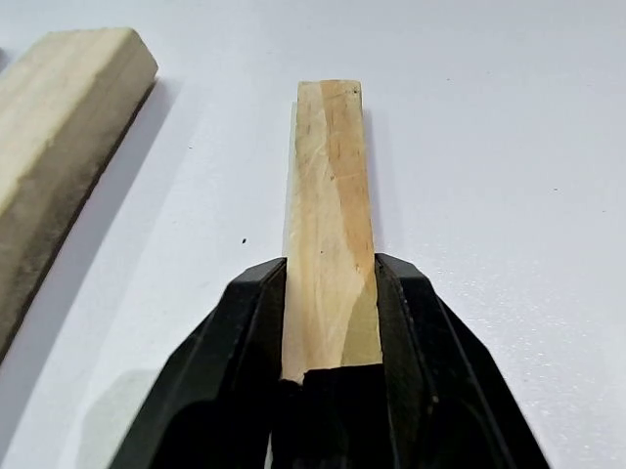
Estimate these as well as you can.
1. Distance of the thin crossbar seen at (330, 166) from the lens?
Roughly 0.113 metres
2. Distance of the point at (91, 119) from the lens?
Roughly 0.103 metres
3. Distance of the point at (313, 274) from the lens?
Roughly 0.094 metres
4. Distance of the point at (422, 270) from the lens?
Roughly 0.102 metres
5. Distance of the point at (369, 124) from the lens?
Roughly 0.132 metres
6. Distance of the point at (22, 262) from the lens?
Roughly 0.085 metres
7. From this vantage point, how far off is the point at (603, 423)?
Roughly 0.080 metres
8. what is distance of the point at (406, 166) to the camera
Roughly 0.123 metres
